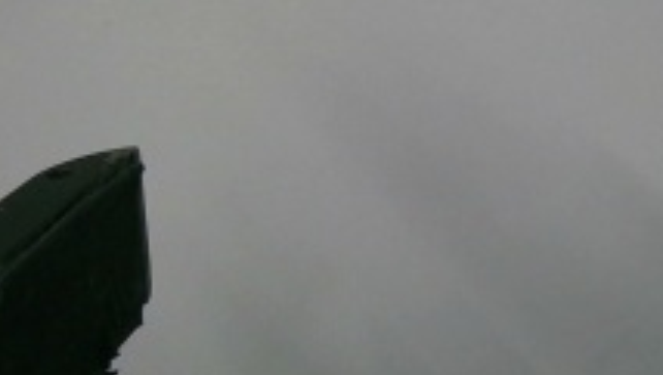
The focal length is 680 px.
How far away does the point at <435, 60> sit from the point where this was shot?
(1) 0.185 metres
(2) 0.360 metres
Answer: 1
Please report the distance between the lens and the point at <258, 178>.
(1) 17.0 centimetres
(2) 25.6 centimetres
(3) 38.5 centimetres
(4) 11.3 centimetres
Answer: 1
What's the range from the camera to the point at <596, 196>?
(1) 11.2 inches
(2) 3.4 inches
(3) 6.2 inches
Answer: 3
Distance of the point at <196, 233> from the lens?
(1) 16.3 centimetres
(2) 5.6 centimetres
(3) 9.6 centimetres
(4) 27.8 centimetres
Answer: 1
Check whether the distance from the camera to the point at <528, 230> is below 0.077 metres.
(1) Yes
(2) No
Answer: 2
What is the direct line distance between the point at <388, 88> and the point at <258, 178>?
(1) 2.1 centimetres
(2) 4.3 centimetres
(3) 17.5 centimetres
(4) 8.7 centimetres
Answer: 2
